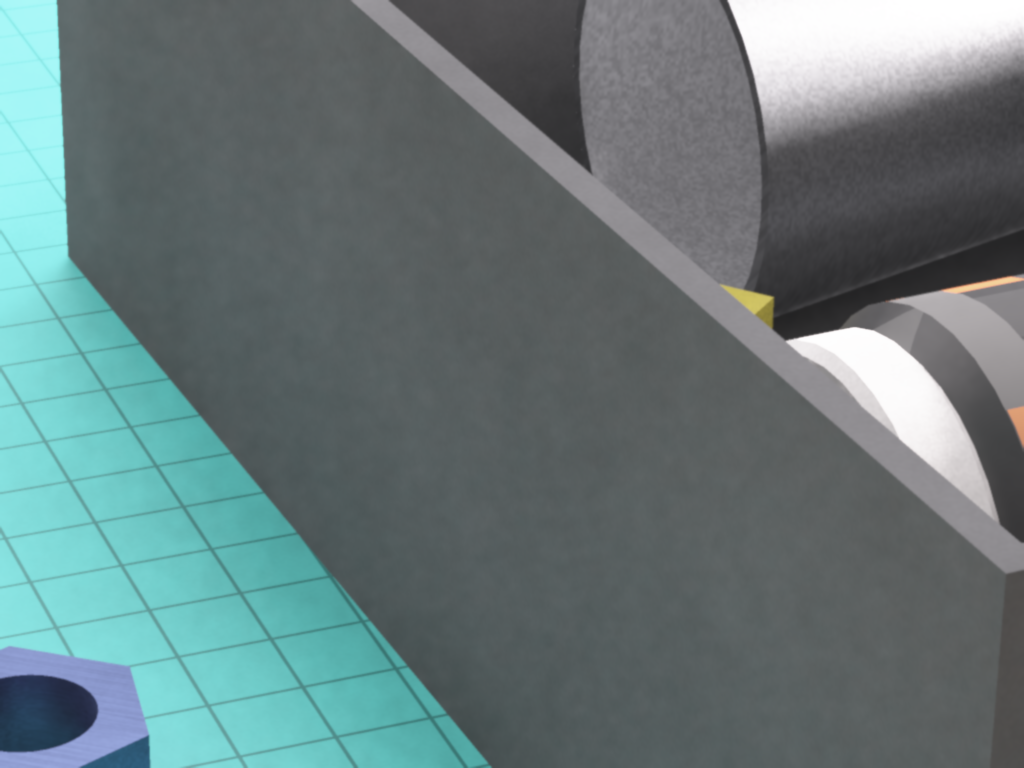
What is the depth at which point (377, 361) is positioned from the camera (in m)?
0.67

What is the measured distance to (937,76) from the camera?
2.507ft

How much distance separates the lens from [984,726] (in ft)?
1.60

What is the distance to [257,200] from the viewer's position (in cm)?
71.3

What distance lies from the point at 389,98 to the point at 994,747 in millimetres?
198

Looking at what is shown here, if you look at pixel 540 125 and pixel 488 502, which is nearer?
pixel 488 502

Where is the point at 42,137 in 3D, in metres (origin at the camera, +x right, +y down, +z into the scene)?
(-0.111, -0.058, 0.895)

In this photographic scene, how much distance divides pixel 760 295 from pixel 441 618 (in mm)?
113

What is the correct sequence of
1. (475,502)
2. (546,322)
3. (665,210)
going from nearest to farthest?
(546,322) → (475,502) → (665,210)

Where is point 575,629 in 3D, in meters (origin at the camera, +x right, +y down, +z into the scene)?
(0.010, 0.040, 0.608)

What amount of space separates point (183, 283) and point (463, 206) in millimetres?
156

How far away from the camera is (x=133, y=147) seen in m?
0.78

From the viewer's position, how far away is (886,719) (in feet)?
1.69

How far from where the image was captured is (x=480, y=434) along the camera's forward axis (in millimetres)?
631

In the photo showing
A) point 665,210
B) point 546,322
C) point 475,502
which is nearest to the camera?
point 546,322

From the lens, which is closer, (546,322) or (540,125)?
(546,322)

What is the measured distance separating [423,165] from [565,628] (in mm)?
82

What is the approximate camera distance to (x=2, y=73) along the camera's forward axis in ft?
3.05

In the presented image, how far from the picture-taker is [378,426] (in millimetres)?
675

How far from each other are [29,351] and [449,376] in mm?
181

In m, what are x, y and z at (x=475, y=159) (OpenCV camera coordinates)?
(-0.006, -0.036, 0.611)

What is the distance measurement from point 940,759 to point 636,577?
91mm
